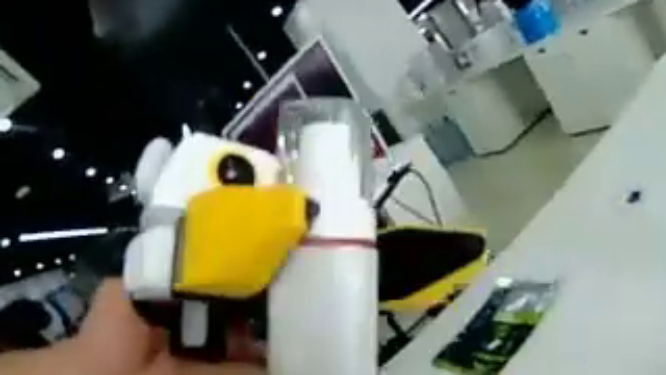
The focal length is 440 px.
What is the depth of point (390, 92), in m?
4.604
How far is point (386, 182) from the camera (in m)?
0.640
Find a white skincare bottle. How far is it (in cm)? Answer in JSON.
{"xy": [325, 321], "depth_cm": 10.3}
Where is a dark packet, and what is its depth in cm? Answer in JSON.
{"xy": [506, 326], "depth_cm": 44.8}
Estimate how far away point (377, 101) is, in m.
4.721
